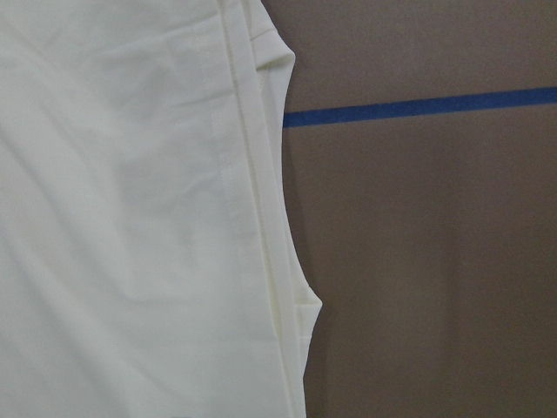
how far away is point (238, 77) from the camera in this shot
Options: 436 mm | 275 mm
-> 275 mm
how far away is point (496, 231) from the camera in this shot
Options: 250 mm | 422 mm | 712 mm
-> 250 mm
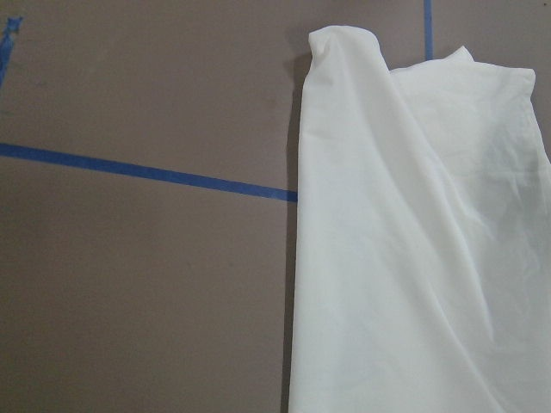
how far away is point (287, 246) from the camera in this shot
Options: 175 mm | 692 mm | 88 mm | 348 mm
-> 348 mm
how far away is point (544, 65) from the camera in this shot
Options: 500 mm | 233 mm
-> 500 mm
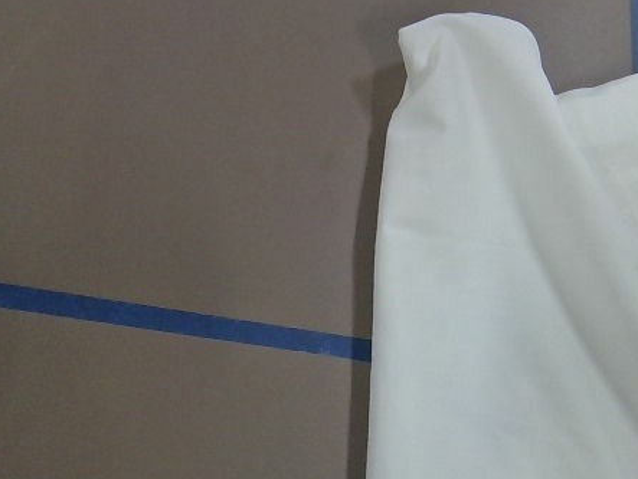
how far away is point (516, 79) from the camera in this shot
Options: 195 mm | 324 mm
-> 324 mm
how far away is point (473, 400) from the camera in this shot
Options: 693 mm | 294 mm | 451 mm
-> 294 mm
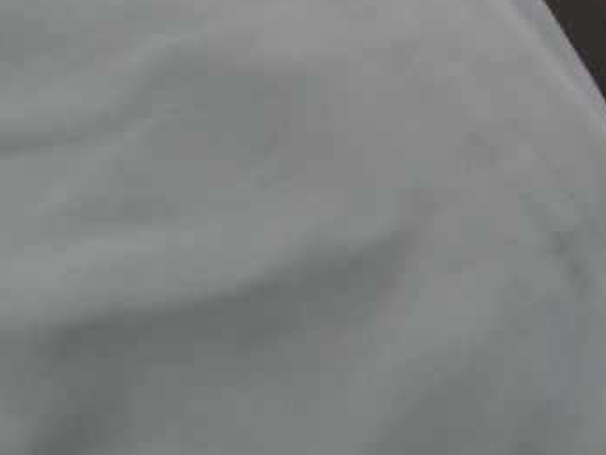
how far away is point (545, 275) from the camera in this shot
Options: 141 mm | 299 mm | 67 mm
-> 141 mm
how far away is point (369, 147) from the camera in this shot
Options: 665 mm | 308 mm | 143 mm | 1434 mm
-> 143 mm
